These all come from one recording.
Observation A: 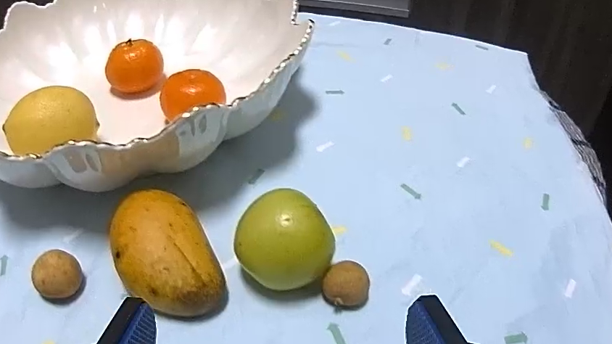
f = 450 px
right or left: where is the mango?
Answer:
left
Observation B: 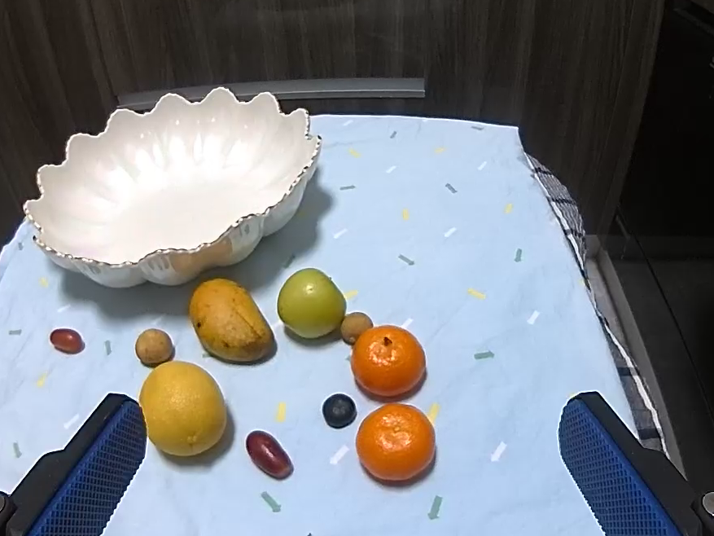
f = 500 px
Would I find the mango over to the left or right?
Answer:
left
